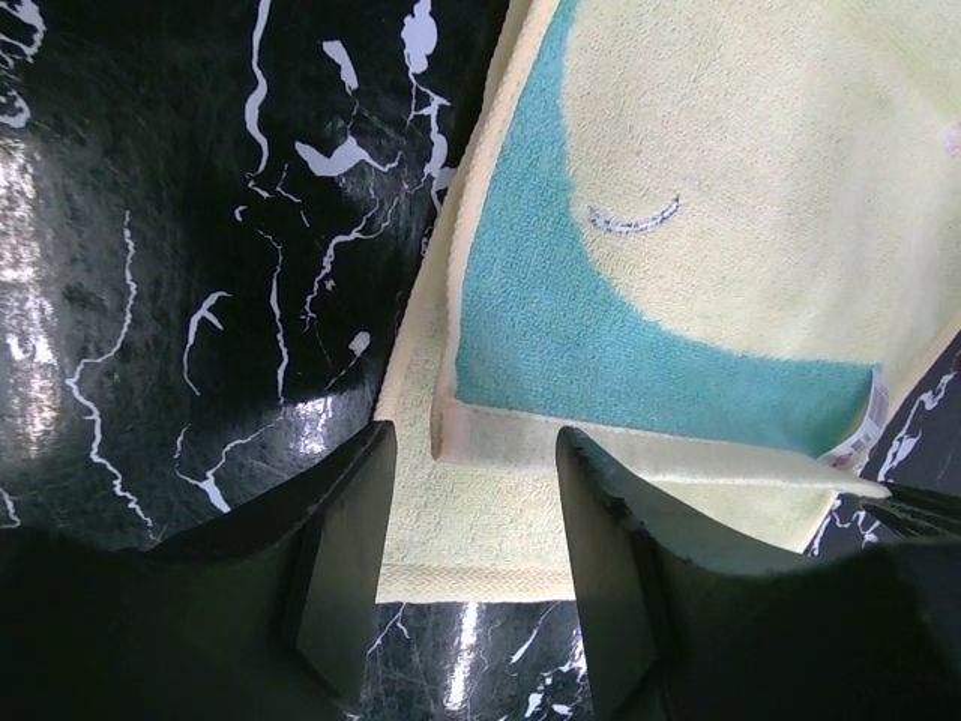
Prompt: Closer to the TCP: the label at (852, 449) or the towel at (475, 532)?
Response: The towel.

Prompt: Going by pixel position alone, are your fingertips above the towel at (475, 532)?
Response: Yes.

